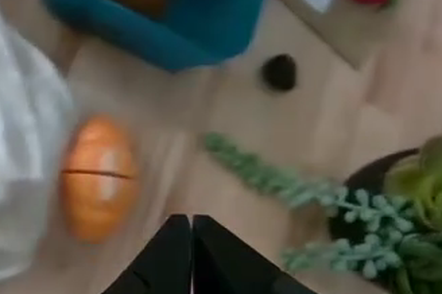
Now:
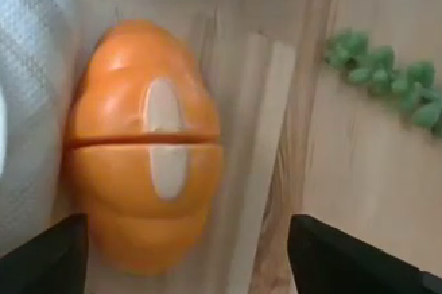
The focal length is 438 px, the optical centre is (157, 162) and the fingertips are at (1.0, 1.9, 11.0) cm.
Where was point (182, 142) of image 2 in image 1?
[117, 176]
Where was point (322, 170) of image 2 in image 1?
[194, 203]
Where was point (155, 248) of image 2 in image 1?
[97, 225]
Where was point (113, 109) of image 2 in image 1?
[86, 158]
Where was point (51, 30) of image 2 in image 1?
[64, 119]
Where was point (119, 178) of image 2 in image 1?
[84, 189]
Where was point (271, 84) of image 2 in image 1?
[171, 155]
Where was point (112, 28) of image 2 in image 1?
[90, 120]
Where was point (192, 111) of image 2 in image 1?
[123, 163]
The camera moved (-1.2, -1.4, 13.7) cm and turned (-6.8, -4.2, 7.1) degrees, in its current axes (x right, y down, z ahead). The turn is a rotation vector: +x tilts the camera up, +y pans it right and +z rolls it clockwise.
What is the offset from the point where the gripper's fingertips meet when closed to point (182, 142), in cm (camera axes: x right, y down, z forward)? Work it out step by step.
In image 1: (117, 176)
Lens distortion: small
Without the rotation = (117, 176) rotated by (6.8, 4.2, -7.1) degrees = (148, 127)
Disparity in x = 148 - 182 = -34 px
Pixels from centre = 148 - 157 = -9 px
Depth = (focal length * move right - pixels from centre * move ahead) / disparity = (438 * (-1.2) - (-9) * 13.7) / (-34) = (-525.6 - (-123.3)) / (-34) = -402.3 / (-34) = 11.8 cm
Right of the camera = (x - centre x) * depth / focal length = (182 - 157) * 11.8 / 438 = 0.7 cm
Down from the camera = (y - centre y) * depth / focal length = (142 - 162) * 11.8 / 438 = -0.5 cm
Offset = (right, down, depth) - fingertips = (0.7, -0.5, 11.8) - (1.0, 1.9, 11.0) = (-0.3, -2.4, 0.8) cm
Between the fingers? no
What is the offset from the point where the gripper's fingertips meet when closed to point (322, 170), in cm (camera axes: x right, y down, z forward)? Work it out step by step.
In image 1: (194, 203)
Lens distortion: small
Without the rotation = (194, 203) rotated by (6.8, 4.2, -7.1) degrees = (228, 144)
Disparity in x = 228 - 322 = -94 px
Pixels from centre = 228 - 157 = 71 px
Depth = (focal length * move right - pixels from centre * move ahead) / disparity = (438 * (-1.2) - 71 * 13.7) / (-94) = (-525.6 - 972.7) / (-94) = -1498.3 / (-94) = 15.9 cm
Right of the camera = (x - centre x) * depth / focal length = (322 - 157) * 15.9 / 438 = 6.0 cm
Down from the camera = (y - centre y) * depth / focal length = (170 - 162) * 15.9 / 438 = 0.3 cm
Offset = (right, down, depth) - fingertips = (6.0, 0.3, 15.9) - (1.0, 1.9, 11.0) = (5.0, -1.6, 4.9) cm
Between the fingers? no
